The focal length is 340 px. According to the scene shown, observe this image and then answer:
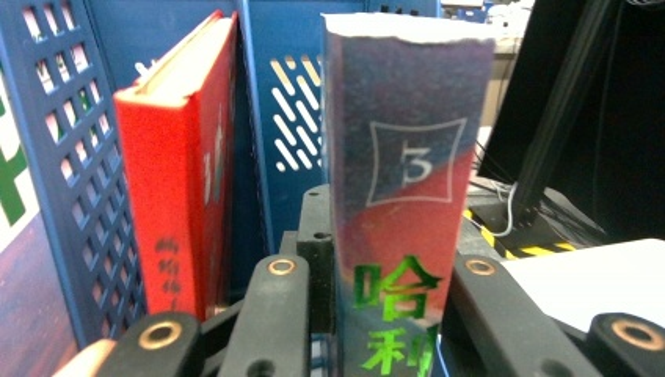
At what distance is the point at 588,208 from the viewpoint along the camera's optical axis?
1.283 m

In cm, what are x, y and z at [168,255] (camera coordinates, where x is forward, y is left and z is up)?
(7.1, 3.4, -1.4)

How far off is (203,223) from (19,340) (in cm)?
9.3

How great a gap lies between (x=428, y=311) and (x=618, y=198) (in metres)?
1.476

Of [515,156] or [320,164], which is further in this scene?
[515,156]

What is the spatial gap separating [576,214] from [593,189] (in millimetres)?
163

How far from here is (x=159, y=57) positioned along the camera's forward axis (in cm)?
20.7

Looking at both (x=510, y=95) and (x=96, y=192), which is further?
(x=510, y=95)

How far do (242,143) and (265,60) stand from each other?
60mm

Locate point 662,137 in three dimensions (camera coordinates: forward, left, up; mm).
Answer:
(1017, -995, 155)

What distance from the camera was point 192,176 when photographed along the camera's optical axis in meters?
0.064

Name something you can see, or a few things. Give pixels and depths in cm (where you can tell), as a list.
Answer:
- red book (184,181): 6.3 cm
- blue divider (256,118)

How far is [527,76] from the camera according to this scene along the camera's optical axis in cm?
123.6

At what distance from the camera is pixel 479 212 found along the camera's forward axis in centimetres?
152.5

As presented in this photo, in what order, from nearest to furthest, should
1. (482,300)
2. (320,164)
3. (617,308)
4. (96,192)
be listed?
(482,300) < (96,192) < (320,164) < (617,308)

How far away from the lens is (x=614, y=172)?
1.166 metres

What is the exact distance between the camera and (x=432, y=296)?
6.8 centimetres

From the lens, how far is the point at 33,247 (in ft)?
0.402
